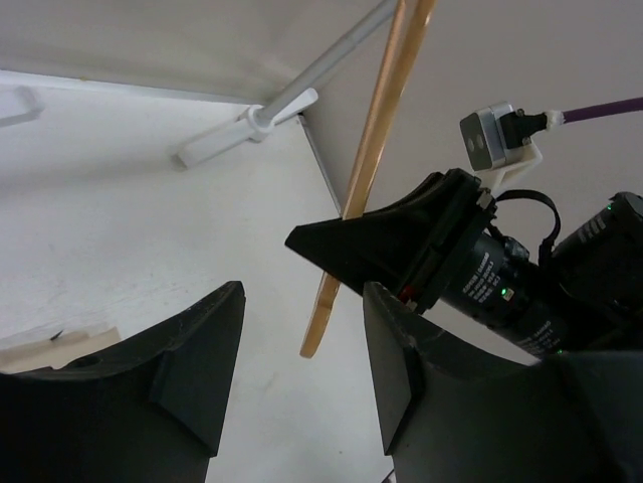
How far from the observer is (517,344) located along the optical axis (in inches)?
10.77

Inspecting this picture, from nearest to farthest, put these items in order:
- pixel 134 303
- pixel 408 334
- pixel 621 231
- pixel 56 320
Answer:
pixel 408 334 → pixel 621 231 → pixel 56 320 → pixel 134 303

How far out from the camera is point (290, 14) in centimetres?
57.8

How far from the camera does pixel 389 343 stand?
10.3cm

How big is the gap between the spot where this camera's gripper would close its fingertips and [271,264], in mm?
494

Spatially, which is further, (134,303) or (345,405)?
(345,405)

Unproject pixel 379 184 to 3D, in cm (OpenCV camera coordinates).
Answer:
(11.1, -12.6, 79.2)

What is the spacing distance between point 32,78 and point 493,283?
0.58 metres

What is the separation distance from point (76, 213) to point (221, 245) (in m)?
0.19

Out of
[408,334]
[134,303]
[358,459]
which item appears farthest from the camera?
[358,459]

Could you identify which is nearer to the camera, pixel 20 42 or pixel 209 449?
pixel 209 449

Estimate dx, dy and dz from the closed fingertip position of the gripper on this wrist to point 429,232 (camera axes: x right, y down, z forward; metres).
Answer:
(0.073, -0.025, 0.100)

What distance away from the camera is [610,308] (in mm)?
237

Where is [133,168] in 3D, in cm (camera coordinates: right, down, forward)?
(-26.1, -10.7, 53.3)

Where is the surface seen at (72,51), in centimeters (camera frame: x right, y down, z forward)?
(-31.5, -24.4, 48.7)

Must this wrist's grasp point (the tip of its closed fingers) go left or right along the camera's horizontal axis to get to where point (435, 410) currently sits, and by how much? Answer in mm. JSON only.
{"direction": "right", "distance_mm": 24}

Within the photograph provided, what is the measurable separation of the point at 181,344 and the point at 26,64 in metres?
0.57

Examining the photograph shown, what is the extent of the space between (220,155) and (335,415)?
0.46 meters

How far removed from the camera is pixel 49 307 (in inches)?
16.32

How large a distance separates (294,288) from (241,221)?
0.14 metres

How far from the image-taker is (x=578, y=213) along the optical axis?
0.58 meters

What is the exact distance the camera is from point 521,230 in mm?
633

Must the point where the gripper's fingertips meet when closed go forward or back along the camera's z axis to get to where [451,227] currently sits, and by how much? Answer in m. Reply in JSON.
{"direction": "forward", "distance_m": 0.094}

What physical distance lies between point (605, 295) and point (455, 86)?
523 mm

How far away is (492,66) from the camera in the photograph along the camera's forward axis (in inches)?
24.16

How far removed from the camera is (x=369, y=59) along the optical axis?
75.5 cm

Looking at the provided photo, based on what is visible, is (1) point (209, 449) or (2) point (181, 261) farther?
(2) point (181, 261)
